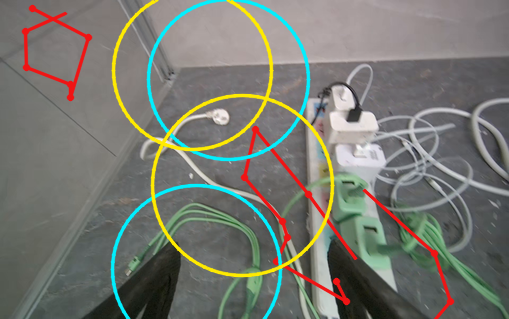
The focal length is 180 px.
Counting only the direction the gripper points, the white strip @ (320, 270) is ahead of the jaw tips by 5.3cm.
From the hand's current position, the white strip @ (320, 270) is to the right.
